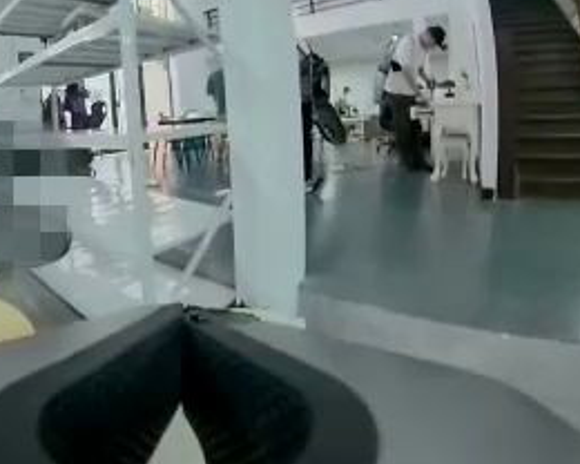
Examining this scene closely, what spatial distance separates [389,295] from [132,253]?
1085 millimetres

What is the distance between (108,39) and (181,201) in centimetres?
94.8

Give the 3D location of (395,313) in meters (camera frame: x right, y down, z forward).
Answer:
(0.425, 0.330, 1.437)

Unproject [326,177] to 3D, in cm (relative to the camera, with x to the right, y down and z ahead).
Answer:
(41.7, -59.0, 381.6)

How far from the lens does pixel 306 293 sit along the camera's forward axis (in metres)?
1.611

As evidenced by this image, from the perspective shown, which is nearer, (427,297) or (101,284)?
(427,297)

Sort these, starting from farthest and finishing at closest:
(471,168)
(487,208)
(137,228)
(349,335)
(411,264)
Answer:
(471,168)
(487,208)
(411,264)
(349,335)
(137,228)

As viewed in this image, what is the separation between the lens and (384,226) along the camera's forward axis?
91.64 inches

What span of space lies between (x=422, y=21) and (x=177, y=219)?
6270mm

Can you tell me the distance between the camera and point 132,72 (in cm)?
89.4

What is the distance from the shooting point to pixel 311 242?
2.115 metres

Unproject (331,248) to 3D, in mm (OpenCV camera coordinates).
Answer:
(235, 97, 2030)

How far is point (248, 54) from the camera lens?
3.863 feet

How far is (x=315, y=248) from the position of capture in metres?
2.034

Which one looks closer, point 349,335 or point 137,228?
point 137,228

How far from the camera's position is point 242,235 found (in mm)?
1470

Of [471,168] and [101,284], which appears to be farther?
[471,168]

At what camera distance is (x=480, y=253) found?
1.889 meters

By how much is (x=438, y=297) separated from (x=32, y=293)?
227.2cm

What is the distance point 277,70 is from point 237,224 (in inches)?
26.26

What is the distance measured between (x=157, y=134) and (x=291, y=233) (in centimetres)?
71.8

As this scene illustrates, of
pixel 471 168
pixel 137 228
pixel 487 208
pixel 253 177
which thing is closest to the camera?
pixel 137 228

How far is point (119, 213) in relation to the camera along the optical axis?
1.537 m
